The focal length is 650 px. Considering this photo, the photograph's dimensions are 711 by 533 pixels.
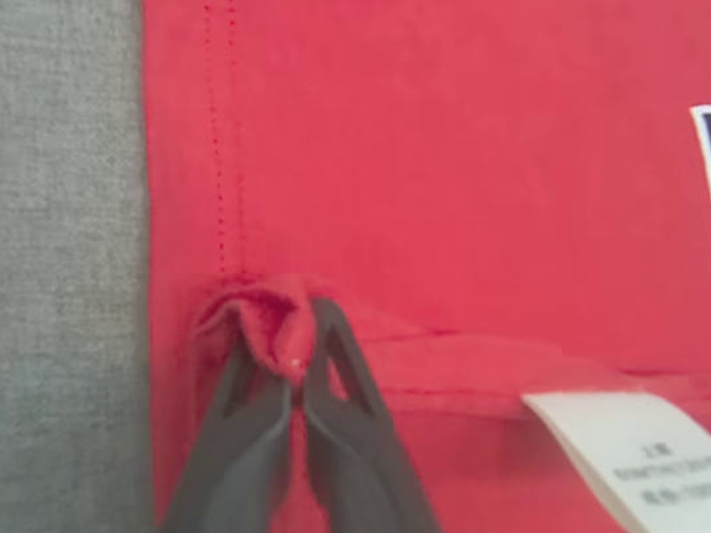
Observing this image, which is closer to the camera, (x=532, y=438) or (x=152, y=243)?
(x=152, y=243)

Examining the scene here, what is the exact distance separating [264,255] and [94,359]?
33 mm

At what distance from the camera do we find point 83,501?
0.099 meters

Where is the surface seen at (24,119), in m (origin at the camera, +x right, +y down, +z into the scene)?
(-0.055, -0.024, 0.104)

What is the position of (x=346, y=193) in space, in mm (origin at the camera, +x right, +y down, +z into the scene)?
(-2, -14, 126)

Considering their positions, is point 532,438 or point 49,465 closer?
point 49,465

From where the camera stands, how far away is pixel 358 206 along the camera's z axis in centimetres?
12.6

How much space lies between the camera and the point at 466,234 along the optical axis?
5.34 inches

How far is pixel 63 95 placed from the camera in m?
0.108

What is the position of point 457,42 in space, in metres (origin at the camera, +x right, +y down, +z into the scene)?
(0.023, -0.050, 0.145)

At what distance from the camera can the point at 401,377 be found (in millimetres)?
117

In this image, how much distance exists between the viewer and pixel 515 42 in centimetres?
15.2

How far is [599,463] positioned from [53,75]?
107 mm

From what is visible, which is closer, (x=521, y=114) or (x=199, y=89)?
(x=199, y=89)

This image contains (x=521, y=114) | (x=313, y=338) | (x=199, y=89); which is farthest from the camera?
(x=521, y=114)

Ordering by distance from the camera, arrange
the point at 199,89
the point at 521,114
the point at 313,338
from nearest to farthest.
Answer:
the point at 313,338 → the point at 199,89 → the point at 521,114

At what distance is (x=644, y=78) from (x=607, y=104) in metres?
0.017

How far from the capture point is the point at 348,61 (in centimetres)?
13.3

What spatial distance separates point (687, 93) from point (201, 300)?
0.139 meters

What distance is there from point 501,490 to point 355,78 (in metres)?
0.085

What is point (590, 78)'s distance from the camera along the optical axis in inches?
6.30

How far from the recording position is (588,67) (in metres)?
0.160
